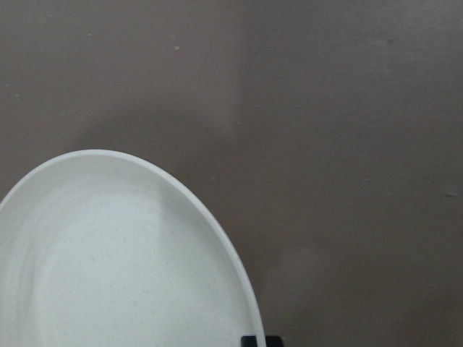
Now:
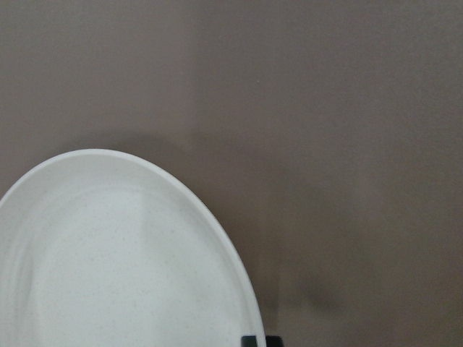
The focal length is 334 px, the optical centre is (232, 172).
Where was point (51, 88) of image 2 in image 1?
out of view
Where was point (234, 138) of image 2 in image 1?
out of view
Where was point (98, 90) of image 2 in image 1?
out of view
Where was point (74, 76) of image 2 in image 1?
out of view
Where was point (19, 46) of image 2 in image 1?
out of view
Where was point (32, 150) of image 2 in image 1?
out of view
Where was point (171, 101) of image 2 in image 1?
out of view
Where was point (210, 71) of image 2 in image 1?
out of view
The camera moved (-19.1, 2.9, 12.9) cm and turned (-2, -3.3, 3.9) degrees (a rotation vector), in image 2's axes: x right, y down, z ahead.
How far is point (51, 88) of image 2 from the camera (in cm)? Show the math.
Same point in image 1: out of view, so can't triangulate
Estimated depth ≈ 21.9 cm
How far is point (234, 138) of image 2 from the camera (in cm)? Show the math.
Same point in image 1: out of view, so can't triangulate
Estimated depth ≈ 17.7 cm
